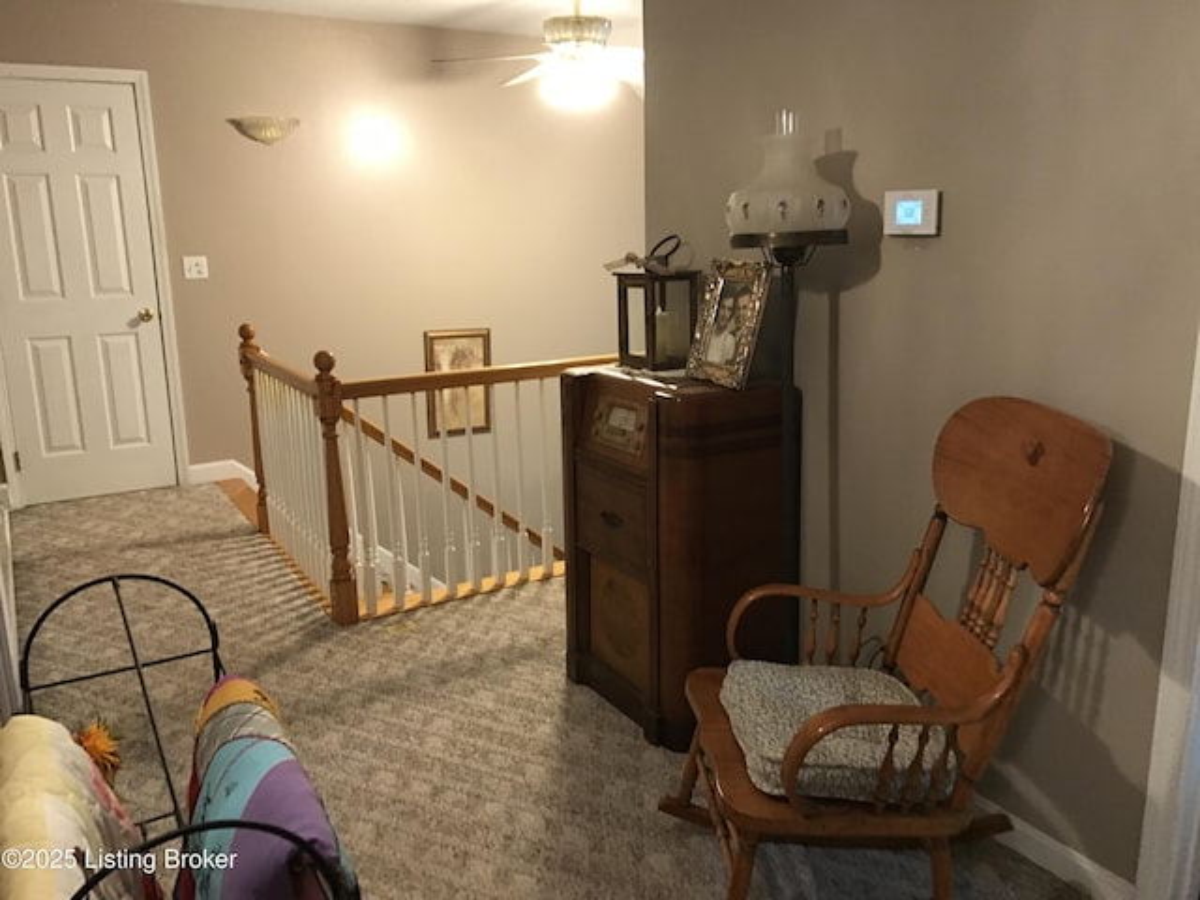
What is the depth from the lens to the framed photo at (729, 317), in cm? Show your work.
Edges: (744, 260), (714, 384)
Real span across the line of sight ≈ 32.0 cm
Span in the image = √((744 − 714)² + (384 − 260)²) = 128 px
Focal length ≈ 990 px
Distance = focal length × real span ÷ span in the image = 990 × 32.0 ÷ 128 = 247.5 cm
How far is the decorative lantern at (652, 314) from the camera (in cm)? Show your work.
Edges: (657, 273), (657, 371)
Real span across the line of sight ≈ 27.3 cm
Span in the image = 371 − 273 = 98 px
Distance = focal length × real span ÷ span in the image = 990 × 27.3 ÷ 98 = 275.8 cm
